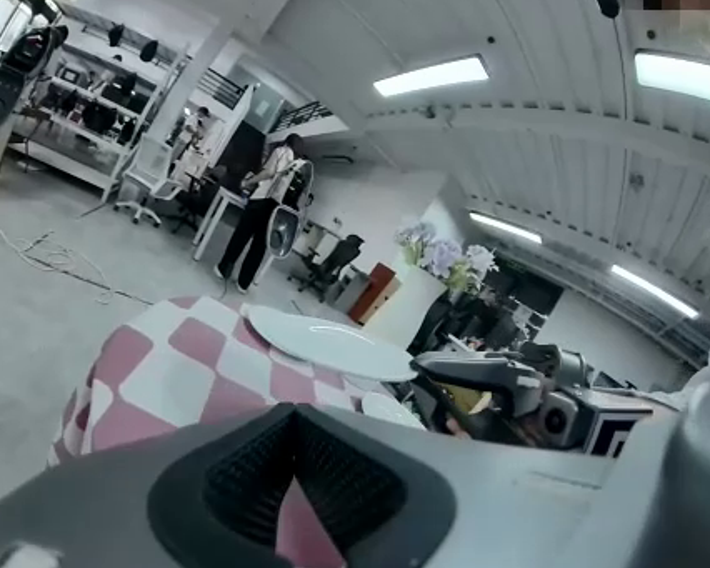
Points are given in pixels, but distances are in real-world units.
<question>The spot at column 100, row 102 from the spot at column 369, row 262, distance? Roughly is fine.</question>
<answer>4.3 m</answer>
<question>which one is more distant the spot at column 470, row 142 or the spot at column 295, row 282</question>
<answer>the spot at column 295, row 282</answer>
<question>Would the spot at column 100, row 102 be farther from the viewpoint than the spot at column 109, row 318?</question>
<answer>yes</answer>
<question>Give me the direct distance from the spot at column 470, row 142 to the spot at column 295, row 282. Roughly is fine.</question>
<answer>3.1 m</answer>
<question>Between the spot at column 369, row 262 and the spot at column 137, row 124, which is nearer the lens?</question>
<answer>the spot at column 137, row 124</answer>
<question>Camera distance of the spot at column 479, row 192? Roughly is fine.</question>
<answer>4.0 m</answer>
